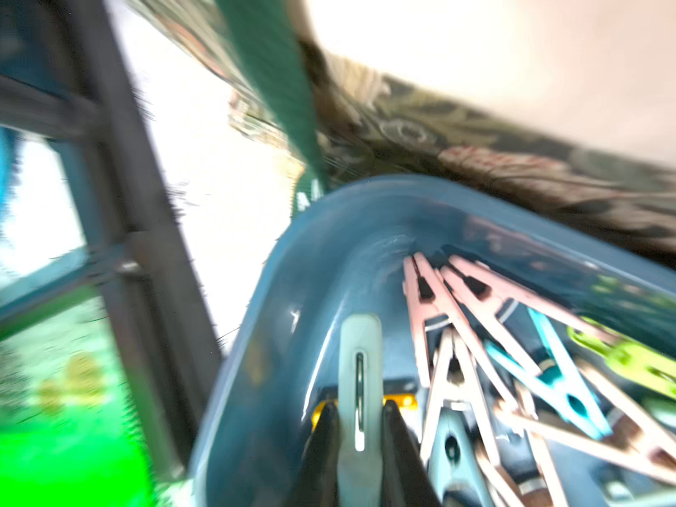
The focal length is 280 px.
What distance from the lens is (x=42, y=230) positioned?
9.07 inches

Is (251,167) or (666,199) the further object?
(251,167)

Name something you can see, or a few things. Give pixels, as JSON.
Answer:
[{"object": "pale clothespin", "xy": [360, 342]}, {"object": "blue bin", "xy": [299, 271]}]

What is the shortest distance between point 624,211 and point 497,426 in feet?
0.337

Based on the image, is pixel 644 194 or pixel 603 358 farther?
pixel 603 358

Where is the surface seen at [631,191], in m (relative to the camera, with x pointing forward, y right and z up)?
(0.061, 0.068, 0.014)

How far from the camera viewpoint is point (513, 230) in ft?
0.238

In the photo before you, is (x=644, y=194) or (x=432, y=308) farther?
(x=432, y=308)

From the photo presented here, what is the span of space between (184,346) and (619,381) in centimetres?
21.1

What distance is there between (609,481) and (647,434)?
0.093ft

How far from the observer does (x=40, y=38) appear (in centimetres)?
16.5

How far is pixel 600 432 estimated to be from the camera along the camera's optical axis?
11.2 cm

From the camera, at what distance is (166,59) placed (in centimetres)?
18.9

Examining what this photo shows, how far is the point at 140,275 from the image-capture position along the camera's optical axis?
160 millimetres

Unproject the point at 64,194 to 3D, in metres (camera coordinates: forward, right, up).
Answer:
(0.222, -0.198, 0.040)

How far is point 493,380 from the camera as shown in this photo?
0.406 feet

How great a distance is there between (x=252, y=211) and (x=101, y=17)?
0.492 feet

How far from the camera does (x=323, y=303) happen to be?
0.489ft
